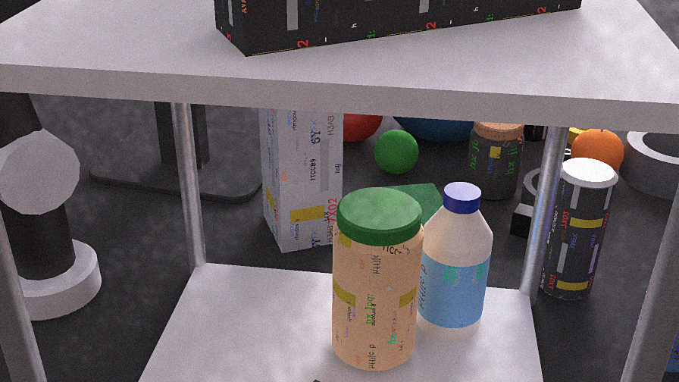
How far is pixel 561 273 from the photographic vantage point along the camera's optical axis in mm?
677

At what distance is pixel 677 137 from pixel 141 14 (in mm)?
767

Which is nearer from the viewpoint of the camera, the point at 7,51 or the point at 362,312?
the point at 7,51

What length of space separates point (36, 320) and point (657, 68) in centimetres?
57.0

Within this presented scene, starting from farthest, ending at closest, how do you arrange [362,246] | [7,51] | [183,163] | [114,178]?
[114,178] → [183,163] → [362,246] → [7,51]

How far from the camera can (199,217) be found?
2.251 ft

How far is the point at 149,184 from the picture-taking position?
0.86 m

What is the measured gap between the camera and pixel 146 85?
0.30 metres

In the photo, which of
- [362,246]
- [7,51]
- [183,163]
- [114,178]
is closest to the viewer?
[7,51]

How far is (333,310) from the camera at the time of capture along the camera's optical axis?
587 millimetres

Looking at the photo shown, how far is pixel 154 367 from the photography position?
0.59 metres

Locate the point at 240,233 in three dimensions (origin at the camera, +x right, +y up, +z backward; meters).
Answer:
(-0.109, -0.047, -0.786)

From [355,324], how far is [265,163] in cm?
25.6

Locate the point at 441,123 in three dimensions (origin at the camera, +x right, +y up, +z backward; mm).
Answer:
(132, 88, -920)

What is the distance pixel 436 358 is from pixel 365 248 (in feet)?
0.47

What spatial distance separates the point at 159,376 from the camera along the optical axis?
583 mm

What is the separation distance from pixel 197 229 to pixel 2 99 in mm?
211

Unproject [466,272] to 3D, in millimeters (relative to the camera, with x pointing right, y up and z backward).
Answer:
(105, -67, -585)

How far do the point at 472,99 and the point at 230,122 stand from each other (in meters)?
0.78

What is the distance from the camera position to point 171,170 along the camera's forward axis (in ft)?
2.91

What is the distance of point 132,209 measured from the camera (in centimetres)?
82.7

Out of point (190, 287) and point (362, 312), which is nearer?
point (362, 312)
